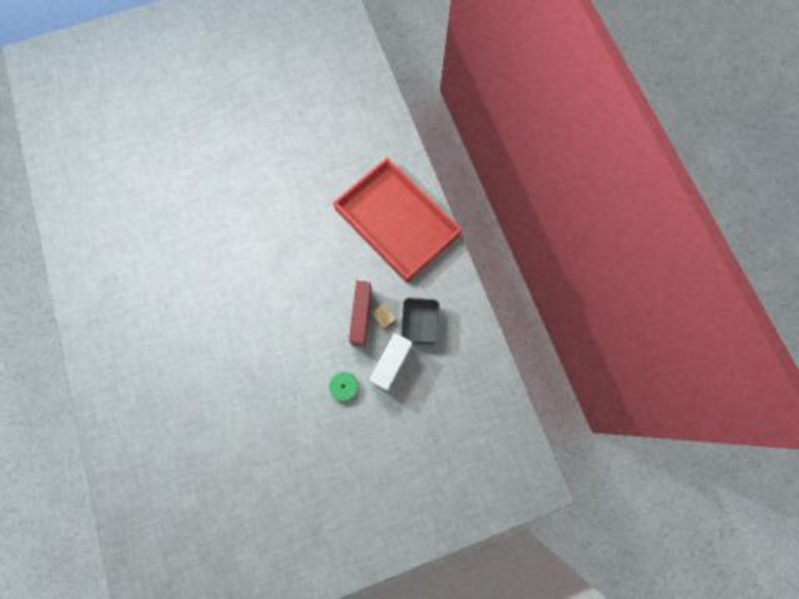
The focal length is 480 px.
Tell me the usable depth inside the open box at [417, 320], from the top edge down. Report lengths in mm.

38

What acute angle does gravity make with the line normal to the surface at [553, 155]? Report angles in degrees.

90

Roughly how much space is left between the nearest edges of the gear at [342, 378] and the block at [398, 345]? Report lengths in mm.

23

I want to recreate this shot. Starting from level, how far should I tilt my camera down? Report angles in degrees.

76

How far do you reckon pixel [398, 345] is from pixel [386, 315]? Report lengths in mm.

76

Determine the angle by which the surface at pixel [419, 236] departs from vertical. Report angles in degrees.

90

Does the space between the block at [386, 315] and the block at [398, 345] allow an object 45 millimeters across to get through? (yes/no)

no

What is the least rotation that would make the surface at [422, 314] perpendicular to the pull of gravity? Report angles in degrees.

0

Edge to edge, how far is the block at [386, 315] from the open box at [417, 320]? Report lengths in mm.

10

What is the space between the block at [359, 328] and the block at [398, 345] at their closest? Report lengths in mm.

39

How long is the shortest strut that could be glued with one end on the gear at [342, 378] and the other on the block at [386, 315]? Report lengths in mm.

97

